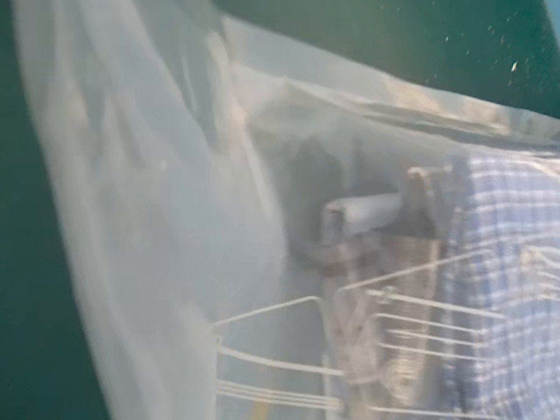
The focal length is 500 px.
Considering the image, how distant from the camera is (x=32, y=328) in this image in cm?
10.4

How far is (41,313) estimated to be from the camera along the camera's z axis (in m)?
0.106

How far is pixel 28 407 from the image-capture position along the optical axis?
0.335 feet

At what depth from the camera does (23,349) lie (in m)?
0.103
